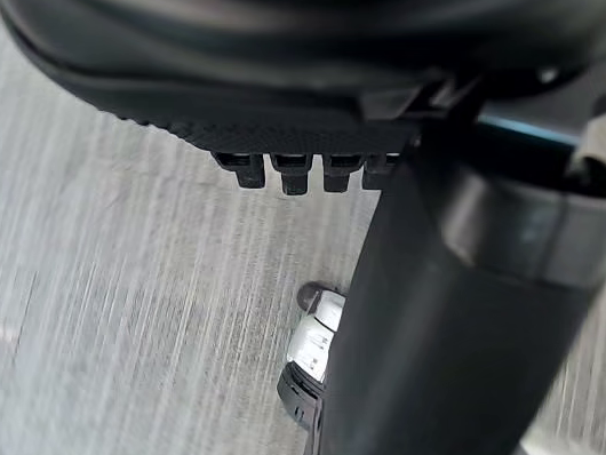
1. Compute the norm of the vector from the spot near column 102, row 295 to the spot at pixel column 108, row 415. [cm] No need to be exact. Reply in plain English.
The segment joining the spot near column 102, row 295 and the spot at pixel column 108, row 415 has a length of 21 cm.
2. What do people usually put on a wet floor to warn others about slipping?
A wet floor sign
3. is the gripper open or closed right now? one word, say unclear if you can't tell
Unclear
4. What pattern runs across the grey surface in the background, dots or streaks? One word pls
Streaks
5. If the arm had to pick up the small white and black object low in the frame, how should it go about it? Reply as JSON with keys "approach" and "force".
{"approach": "move in slowly and keep clear of the big black part beside it", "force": "light"}
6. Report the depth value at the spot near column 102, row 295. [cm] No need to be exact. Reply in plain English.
The range from the camera to the spot near column 102, row 295 is 63 cm.
